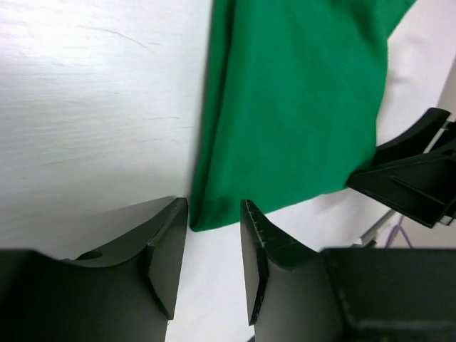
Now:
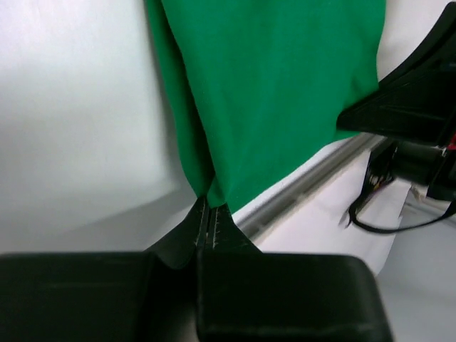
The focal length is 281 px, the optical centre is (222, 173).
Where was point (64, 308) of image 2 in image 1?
on the gripper
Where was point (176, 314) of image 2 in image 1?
on the gripper
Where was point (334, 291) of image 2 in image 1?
on the gripper
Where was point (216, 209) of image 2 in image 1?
on the gripper
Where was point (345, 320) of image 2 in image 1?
on the gripper
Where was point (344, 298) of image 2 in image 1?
on the gripper
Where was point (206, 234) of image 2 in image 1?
on the gripper
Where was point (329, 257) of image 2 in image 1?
on the gripper
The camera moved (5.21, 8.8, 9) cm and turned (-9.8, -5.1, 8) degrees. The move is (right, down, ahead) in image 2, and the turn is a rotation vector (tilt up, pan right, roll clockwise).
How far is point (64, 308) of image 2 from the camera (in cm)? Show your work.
Same point in image 1: it moves with the camera, so can't triangulate
Depth ~ 3.0 cm
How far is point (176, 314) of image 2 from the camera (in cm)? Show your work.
Same point in image 1: it moves with the camera, so can't triangulate
Depth ~ 5.8 cm
